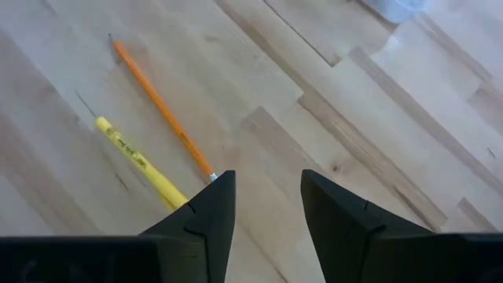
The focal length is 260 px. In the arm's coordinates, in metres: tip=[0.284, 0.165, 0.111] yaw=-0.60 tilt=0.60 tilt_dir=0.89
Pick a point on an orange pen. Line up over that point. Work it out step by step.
Orange pen: at (144, 81)
Where the gripper would land: (254, 193)
Gap right in the image ≈ -0.106 m
Gap up in the image ≈ 0.101 m
Image right, in the arm's axes = (cos(yaw), sin(yaw)) = (cos(-0.60), sin(-0.60)) = (0.825, -0.565)
Image up, in the arm's axes = (-sin(yaw), cos(yaw)) = (0.565, 0.825)
Move = gap right · image right + gap up · image up = -0.106 · (0.825, -0.565) + 0.101 · (0.565, 0.825) = (-0.030, 0.143) m
New position = tip + move = (0.284, 0.165) + (-0.030, 0.143) = (0.254, 0.308) m
Length of the move = √((-0.030)² + 0.143²) = 0.146 m
Lined up before the move (within 0.02 m)? 0.146 ≥ 0.02, so no
